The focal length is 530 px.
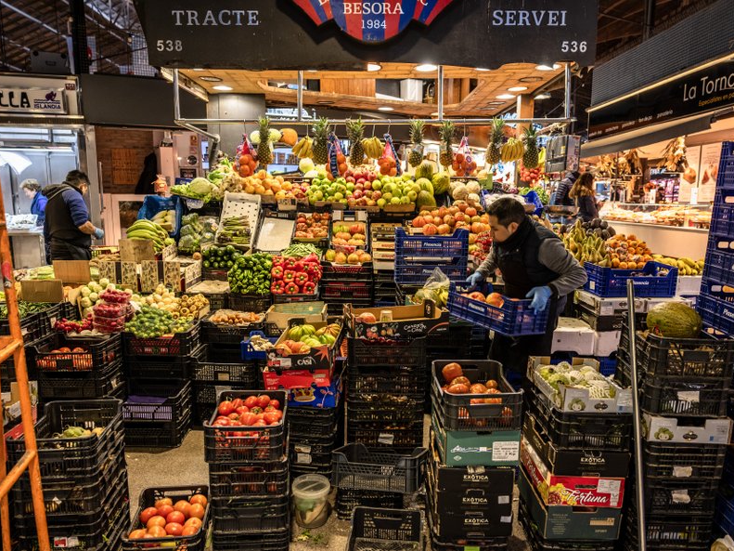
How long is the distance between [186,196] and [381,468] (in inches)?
206

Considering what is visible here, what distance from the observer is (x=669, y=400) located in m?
2.95

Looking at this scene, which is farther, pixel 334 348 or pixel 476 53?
pixel 476 53

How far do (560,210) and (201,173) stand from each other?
10.8 m

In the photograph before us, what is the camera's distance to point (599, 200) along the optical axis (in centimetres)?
1556

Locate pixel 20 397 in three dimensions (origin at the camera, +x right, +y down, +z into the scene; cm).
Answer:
(-159, 56, 241)

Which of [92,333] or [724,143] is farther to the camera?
[92,333]

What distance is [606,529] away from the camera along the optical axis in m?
3.07

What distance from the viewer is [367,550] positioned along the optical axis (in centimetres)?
298

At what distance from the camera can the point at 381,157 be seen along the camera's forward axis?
7.54 m

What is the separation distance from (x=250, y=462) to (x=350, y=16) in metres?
3.99

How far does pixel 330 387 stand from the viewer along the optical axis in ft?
12.4

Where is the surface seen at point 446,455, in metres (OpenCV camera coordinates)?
(0.46, 1.04, 3.03)

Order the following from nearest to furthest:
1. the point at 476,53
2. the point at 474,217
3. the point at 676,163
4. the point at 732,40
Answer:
the point at 476,53
the point at 474,217
the point at 732,40
the point at 676,163

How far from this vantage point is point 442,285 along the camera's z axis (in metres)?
5.00

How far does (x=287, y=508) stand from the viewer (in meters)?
3.16

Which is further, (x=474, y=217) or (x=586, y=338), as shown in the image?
(x=474, y=217)

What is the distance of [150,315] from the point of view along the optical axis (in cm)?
484

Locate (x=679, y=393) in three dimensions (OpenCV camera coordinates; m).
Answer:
(1.74, 0.66, 2.94)

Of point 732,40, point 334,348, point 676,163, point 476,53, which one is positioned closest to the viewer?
point 334,348

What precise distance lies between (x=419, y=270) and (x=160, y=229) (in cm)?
366

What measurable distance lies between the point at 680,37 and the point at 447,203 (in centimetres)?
562

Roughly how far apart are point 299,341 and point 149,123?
8.43 metres
